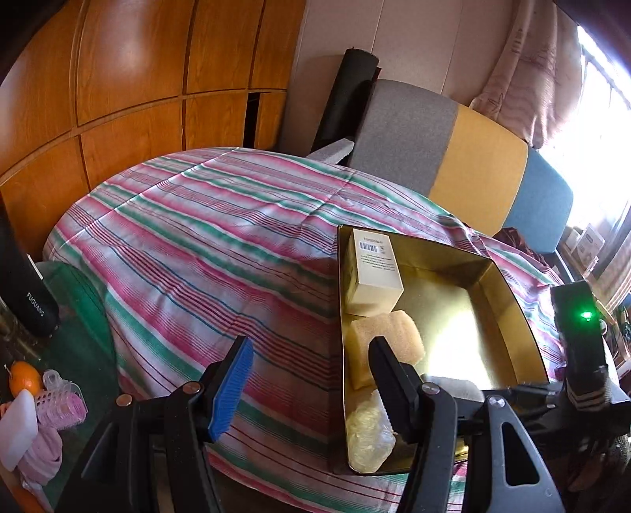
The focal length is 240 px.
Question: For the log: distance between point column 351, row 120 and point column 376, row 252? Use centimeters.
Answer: 91.6 centimeters

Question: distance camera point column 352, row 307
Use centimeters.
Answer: 24.5 centimeters

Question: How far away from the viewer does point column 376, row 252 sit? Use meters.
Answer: 0.262 meters

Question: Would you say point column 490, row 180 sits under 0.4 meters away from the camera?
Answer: no

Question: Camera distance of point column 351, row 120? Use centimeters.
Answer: 89.7 centimeters

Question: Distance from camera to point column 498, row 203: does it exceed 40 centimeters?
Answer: yes

